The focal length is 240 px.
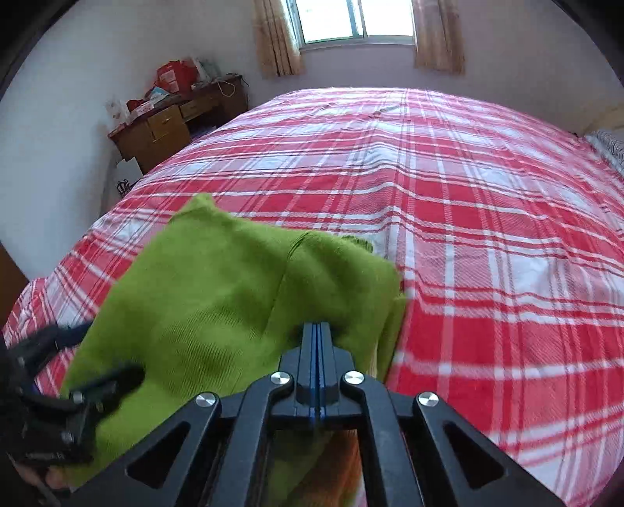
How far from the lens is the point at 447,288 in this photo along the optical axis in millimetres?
146

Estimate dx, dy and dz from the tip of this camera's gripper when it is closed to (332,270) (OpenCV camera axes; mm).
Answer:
(9, -35, 3)

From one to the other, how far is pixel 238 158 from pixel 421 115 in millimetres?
411

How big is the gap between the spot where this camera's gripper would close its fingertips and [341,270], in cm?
3.8

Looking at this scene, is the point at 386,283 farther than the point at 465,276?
No

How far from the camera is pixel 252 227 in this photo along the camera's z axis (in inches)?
6.60

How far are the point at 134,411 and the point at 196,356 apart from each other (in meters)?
0.061

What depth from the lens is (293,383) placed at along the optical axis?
0.257 ft

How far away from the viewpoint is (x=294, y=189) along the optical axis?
0.260m

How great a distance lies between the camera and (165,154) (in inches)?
48.51

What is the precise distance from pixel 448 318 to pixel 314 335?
87 mm

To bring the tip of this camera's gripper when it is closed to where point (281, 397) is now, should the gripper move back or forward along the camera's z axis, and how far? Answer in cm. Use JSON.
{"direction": "back", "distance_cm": 5.5}

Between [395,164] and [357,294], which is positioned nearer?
[357,294]

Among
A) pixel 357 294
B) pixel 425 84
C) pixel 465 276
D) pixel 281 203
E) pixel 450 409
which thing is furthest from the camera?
pixel 425 84

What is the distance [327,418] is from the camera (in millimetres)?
66

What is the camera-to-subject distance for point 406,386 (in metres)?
0.112

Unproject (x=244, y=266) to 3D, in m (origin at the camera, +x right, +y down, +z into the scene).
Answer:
(-0.045, -0.002, 0.148)

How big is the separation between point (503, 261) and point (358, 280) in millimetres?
130

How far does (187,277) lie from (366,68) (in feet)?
6.526

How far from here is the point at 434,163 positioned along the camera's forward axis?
256 mm

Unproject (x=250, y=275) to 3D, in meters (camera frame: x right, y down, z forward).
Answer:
(-0.039, 0.004, 0.143)

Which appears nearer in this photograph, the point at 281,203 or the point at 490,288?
the point at 490,288

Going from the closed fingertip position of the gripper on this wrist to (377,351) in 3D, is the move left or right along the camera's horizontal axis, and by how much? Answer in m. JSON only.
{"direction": "right", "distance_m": 0.033}

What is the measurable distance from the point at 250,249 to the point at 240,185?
0.178 meters

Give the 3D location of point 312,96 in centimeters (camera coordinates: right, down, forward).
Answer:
(-1.0, -68.1, 77.1)

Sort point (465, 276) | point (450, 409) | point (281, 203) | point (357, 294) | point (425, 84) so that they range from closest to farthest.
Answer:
point (450, 409) < point (357, 294) < point (465, 276) < point (281, 203) < point (425, 84)

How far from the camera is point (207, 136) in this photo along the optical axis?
1.863 ft
